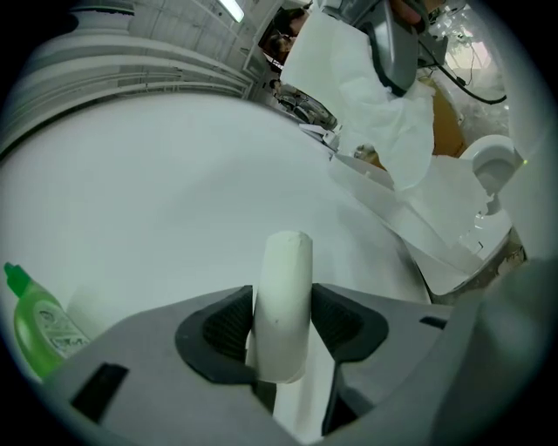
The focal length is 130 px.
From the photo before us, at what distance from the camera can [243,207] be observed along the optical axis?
0.856ft

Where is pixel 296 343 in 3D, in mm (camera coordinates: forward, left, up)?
(69, -11, -82)

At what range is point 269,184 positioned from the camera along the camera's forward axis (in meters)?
0.352

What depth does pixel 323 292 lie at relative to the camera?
7.6 centimetres

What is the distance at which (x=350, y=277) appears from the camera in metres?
0.269

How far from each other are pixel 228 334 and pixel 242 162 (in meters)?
0.397

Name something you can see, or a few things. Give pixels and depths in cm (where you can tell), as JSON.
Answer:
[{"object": "core", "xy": [281, 305], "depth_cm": 7.5}, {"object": "bottle", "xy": [37, 322]}]

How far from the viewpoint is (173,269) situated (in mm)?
138

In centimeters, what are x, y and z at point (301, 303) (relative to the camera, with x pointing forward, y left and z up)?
(7.8, -1.4, -5.4)

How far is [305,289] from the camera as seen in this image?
3.32 inches

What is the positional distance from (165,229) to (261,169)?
0.983 feet

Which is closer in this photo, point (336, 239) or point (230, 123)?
point (336, 239)

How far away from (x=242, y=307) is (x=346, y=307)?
0.197ft

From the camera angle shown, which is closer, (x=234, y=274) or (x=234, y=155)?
(x=234, y=274)

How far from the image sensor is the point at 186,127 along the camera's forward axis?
14.54 inches

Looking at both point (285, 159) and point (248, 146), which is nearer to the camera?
point (248, 146)

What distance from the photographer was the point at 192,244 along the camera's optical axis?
171 mm

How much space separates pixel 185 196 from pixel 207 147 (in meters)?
0.225
